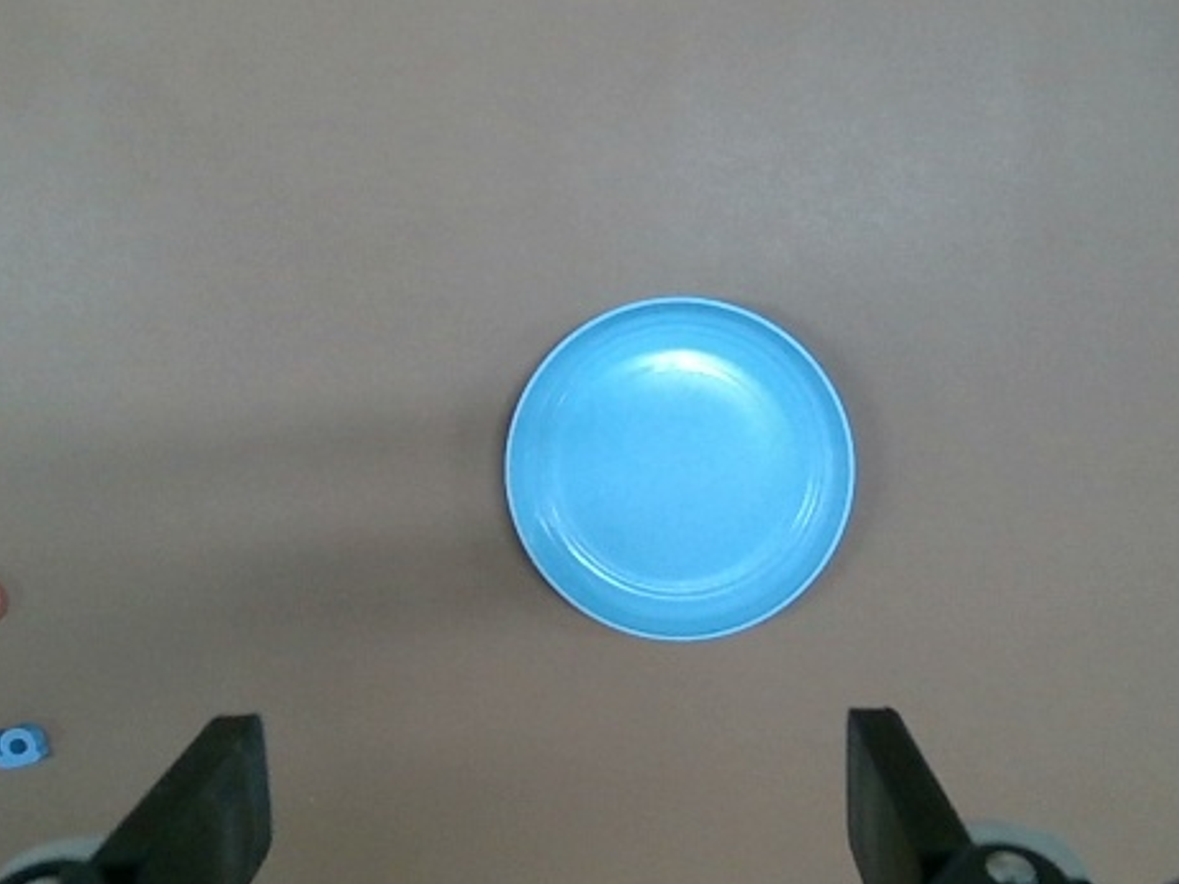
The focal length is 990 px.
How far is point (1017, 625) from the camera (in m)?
0.582
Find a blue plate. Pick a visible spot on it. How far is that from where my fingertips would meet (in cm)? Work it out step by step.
Where the fingertips would meet: pixel (559, 724), depth ≈ 16.4 cm
Blue plate: pixel (678, 449), depth ≈ 57.4 cm
Ahead = object depth − fingertip depth = 57.4 − 16.4 = 41.0 cm
Right of the fingertips ≈ 4.2 cm
Down from the fingertips ≈ -1.1 cm
Total distance = √(ahead² + right² + down²) = √(41.0² + 4.2² + (-1.1)²) = 41.2 cm
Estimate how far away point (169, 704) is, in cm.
60.6
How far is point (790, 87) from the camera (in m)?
0.563
